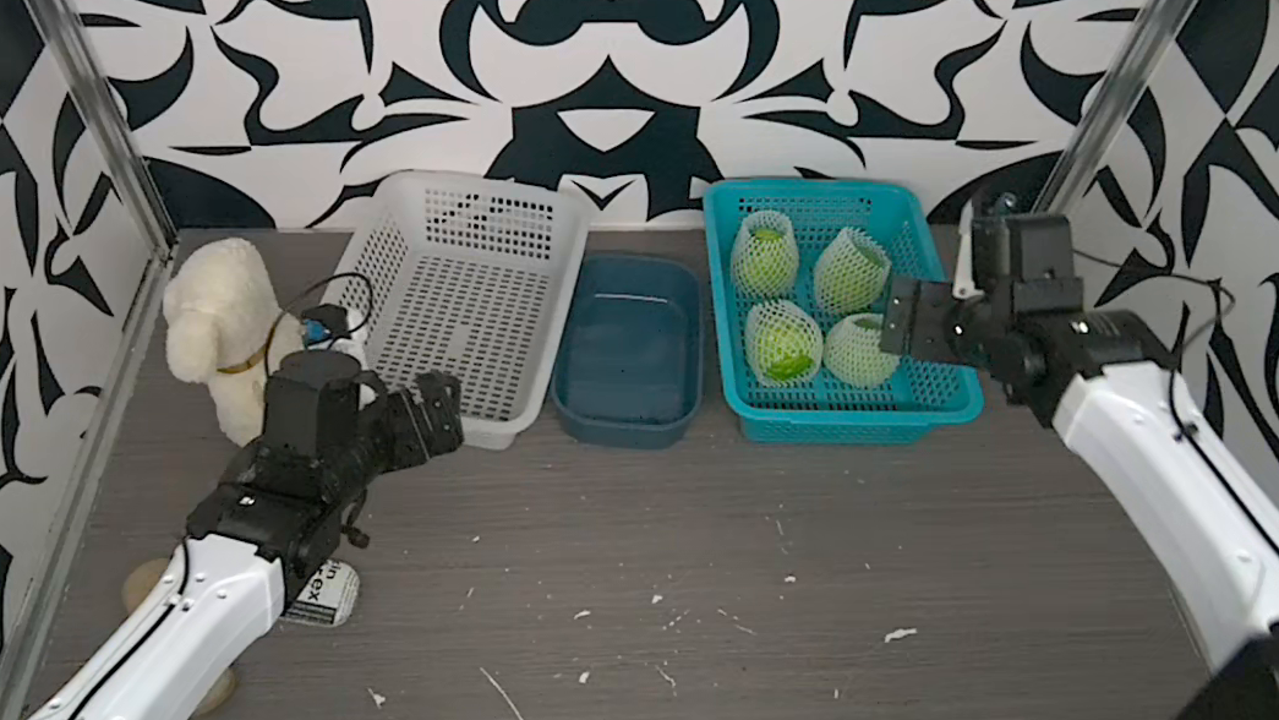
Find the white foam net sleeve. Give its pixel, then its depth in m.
(764, 251), 1.095 m
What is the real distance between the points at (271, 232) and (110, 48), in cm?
30.0
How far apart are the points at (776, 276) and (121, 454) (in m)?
0.78
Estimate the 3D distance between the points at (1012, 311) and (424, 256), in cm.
74.3
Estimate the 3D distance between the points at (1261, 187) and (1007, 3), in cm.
31.7
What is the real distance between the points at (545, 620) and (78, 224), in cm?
70.3
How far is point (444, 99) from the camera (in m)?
1.13
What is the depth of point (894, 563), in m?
0.95
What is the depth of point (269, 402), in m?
0.62
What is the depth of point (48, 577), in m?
0.98
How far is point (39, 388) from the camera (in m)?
1.00
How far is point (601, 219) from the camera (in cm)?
125.3
